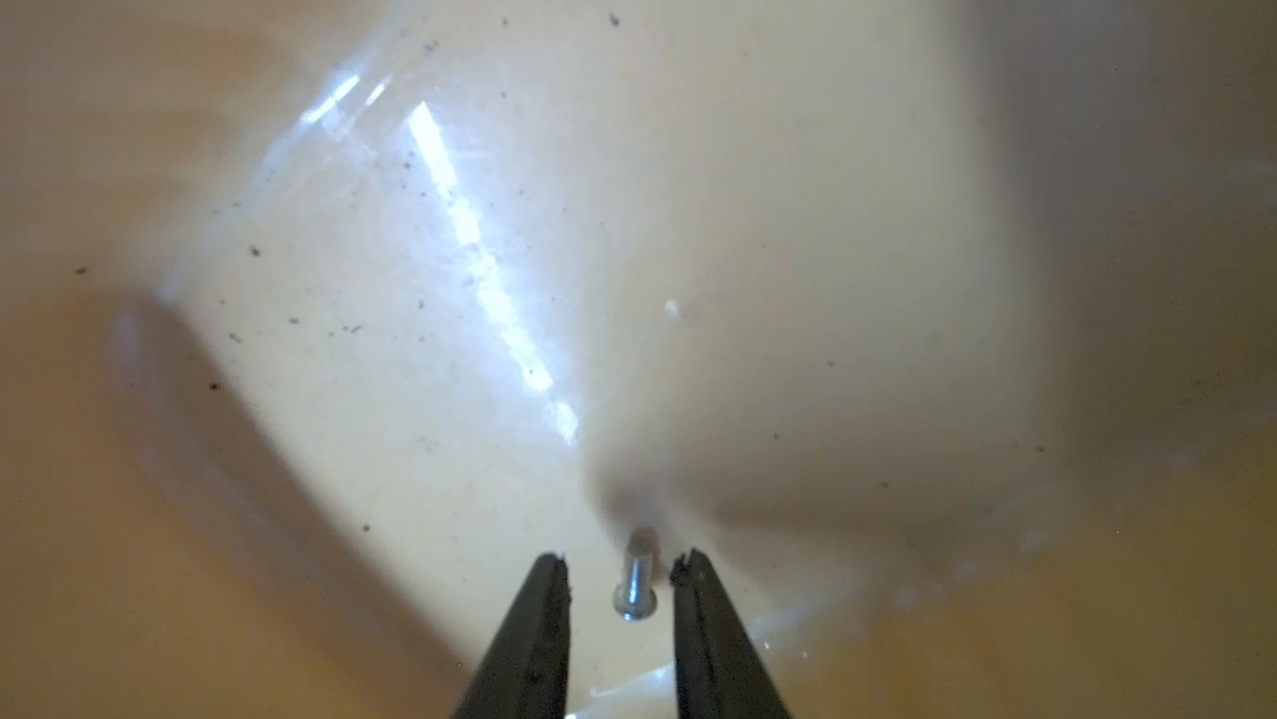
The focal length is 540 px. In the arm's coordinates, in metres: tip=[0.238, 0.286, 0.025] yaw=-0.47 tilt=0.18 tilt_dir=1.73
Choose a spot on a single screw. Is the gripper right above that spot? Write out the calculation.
Single screw: at (634, 577)
Spot straight below the gripper: (624, 522)
Error right in the image ≈ 0.002 m
Error up in the image ≈ -0.010 m
Image right, in the arm's axes = (cos(yaw), sin(yaw)) = (cos(-0.47), sin(-0.47)) = (0.892, -0.453)
Image up, in the arm's axes = (-sin(yaw), cos(yaw)) = (0.453, 0.892)
Move = error right * image right + error up * image up = 0.002 * (0.892, -0.453) + (-0.010) * (0.453, 0.892) = (-0.003, -0.010) m
Target = tip + move = (0.238, 0.286) + (-0.003, -0.010) = (0.235, 0.276) m
Distance to move = sqrt((-0.003)^2 + (-0.010)^2) = 0.010 m
Lined up (within 0.02 m)? 0.010 < 0.02, so yes
